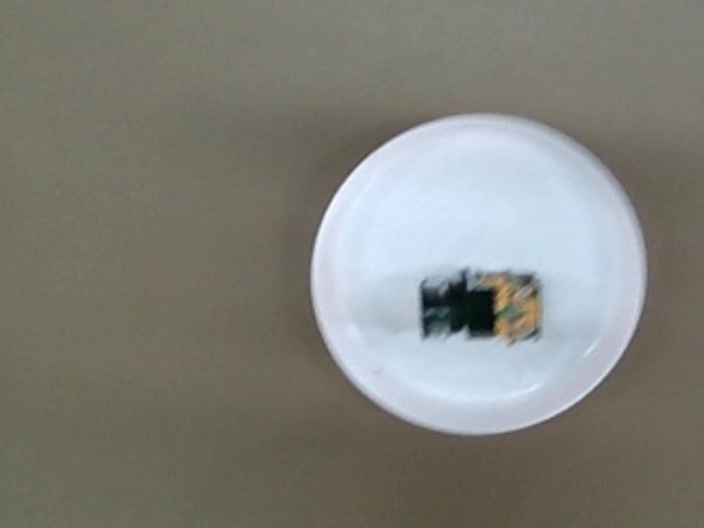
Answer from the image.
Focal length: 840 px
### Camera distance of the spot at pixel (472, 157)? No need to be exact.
0.46 metres

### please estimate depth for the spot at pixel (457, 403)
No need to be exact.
0.50 metres

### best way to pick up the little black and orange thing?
Gently, with a light pinch grip

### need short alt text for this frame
Small black and orange object on a pale plate

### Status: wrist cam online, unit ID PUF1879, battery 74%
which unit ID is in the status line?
The unit ID is PUF1879.

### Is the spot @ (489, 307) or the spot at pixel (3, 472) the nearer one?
the spot @ (489, 307)

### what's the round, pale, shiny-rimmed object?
It's a plate, white with a slight pink tint.

